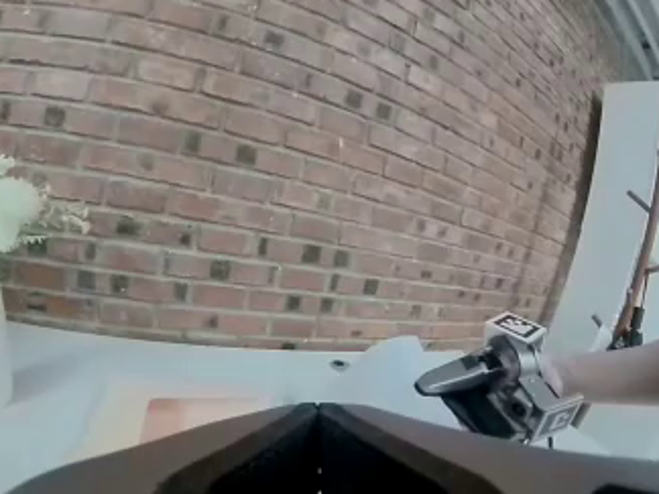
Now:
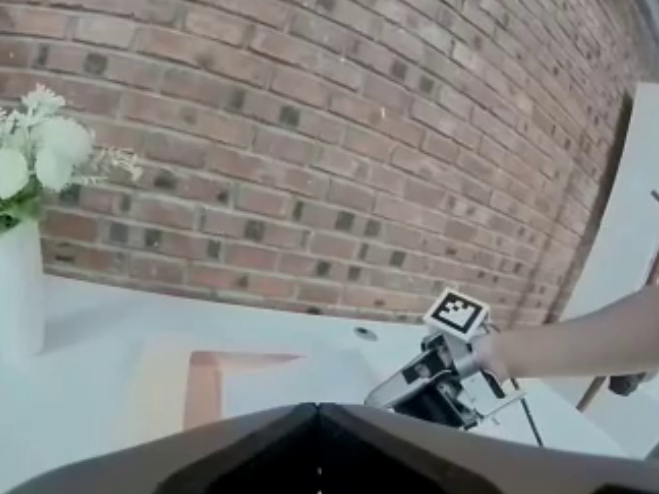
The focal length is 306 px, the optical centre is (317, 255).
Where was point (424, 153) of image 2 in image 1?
[387, 179]
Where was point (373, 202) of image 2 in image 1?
[339, 232]
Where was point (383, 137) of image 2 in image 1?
[343, 167]
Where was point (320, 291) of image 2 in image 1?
[293, 326]
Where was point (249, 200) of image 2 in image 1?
[212, 240]
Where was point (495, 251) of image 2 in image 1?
[473, 269]
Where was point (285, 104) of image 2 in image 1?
[241, 144]
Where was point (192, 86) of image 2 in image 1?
[147, 133]
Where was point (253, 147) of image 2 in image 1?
[212, 188]
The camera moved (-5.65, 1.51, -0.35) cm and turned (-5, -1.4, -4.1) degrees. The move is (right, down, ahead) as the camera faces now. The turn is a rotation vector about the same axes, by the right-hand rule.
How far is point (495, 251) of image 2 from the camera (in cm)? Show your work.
Match in image 1: (473, 269)
Lens distortion: too large to triangulate
Depth ≈ 90.2 cm
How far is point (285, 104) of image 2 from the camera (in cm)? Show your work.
Match in image 1: (241, 144)
Lens distortion: too large to triangulate
Depth ≈ 55.1 cm
